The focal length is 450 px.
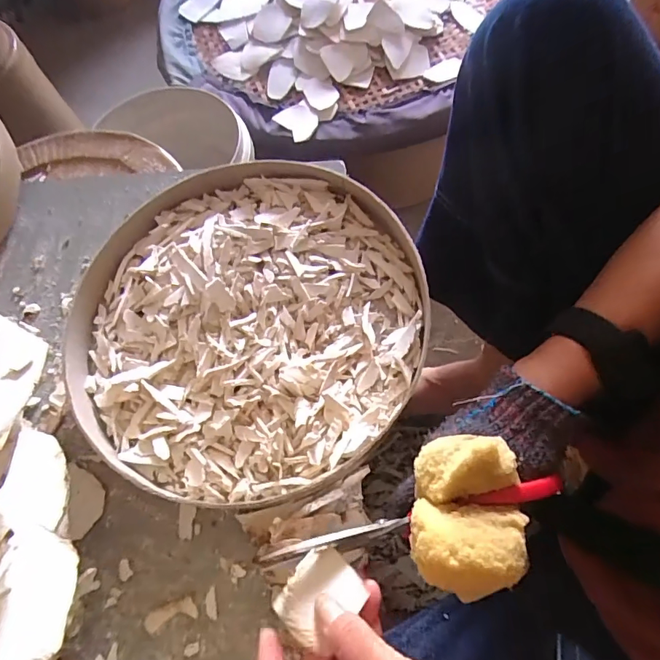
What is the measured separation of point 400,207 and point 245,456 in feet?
2.660

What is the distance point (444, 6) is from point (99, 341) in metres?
0.860

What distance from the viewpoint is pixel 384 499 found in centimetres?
71.9

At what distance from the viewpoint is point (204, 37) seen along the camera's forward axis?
2.980ft

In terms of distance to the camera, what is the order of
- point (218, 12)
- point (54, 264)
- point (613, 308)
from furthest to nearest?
point (218, 12)
point (54, 264)
point (613, 308)

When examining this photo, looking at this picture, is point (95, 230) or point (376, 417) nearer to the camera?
point (376, 417)

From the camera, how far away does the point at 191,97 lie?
2.657 ft

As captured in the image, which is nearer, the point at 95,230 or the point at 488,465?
the point at 488,465

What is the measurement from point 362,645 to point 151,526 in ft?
0.652

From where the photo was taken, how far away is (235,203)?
441mm

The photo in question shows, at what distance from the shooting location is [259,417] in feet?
1.205

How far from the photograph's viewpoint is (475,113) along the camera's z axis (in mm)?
331

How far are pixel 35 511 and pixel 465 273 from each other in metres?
0.401

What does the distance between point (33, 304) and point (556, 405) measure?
1.535 feet

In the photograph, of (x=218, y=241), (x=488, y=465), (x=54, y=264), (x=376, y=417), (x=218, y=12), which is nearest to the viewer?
(x=488, y=465)

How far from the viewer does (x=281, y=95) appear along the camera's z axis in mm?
829

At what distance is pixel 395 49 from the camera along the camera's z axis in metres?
0.781

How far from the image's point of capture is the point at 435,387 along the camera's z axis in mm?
510

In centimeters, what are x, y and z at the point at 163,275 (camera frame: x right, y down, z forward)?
(-14.9, -5.1, 40.3)

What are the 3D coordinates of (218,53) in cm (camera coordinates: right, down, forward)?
(-23.3, -58.3, 89.4)

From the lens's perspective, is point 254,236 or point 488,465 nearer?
point 488,465

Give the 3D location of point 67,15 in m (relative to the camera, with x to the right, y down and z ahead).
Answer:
(-0.764, -0.918, 1.247)

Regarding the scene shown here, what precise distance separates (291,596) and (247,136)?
0.725 m
